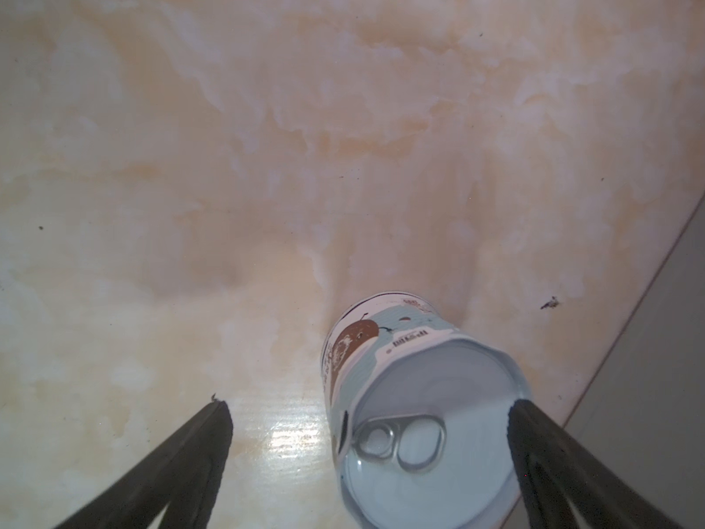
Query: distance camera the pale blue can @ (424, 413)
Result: approx. 101 mm
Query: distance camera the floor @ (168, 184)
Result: approx. 131 mm
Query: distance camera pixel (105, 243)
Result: approx. 130 mm
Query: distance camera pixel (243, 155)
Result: approx. 135 mm
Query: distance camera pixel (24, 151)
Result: approx. 120 mm
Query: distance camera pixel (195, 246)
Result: approx. 137 mm
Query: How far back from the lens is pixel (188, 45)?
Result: approx. 125 mm
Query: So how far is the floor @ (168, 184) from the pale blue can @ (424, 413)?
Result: approx. 135 mm
